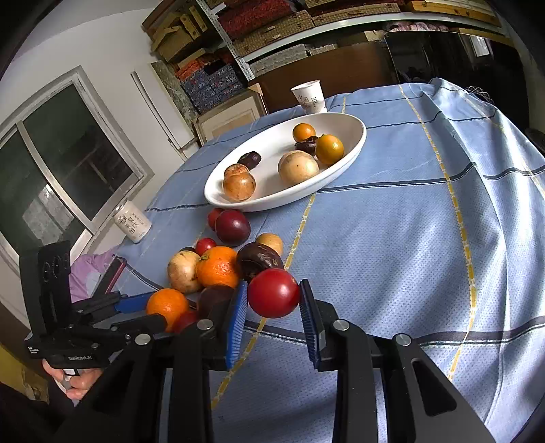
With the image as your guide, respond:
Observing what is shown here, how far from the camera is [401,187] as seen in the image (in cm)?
18.7

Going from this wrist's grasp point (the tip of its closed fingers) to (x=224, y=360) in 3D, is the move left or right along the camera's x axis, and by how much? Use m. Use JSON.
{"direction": "left", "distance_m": 0.019}

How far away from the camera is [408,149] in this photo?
0.722 ft

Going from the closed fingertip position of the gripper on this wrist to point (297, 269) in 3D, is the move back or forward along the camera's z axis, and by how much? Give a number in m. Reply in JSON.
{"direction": "forward", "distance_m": 0.053}

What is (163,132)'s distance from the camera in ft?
4.353

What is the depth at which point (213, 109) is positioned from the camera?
54.45 inches

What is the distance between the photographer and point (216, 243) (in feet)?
0.795

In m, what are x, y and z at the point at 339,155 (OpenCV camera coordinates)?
(0.079, -0.093, 0.234)

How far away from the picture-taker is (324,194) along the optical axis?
0.765ft

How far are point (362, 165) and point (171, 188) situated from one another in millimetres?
499

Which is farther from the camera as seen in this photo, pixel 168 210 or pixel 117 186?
pixel 117 186

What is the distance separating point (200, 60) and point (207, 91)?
31.7 centimetres

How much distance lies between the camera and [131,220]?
0.376 metres

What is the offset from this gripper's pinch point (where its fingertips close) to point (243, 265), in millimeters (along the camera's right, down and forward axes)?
(-26, -10, 38)

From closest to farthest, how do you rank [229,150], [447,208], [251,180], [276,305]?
1. [276,305]
2. [447,208]
3. [251,180]
4. [229,150]

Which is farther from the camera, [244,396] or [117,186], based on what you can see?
[117,186]

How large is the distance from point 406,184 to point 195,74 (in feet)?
5.894

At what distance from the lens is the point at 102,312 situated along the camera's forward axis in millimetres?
164

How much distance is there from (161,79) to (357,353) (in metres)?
1.940

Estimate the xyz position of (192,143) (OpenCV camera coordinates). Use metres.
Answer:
(-0.680, -0.746, 1.559)

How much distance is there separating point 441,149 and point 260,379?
1.035 feet

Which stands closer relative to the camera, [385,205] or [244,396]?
[244,396]

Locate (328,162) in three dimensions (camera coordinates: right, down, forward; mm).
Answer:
(67, -87, 244)

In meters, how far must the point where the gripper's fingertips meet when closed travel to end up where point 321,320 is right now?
0.051

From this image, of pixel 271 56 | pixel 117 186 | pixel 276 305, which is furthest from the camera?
pixel 117 186

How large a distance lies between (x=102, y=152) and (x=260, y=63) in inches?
49.29

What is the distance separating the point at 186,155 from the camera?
5.011 ft
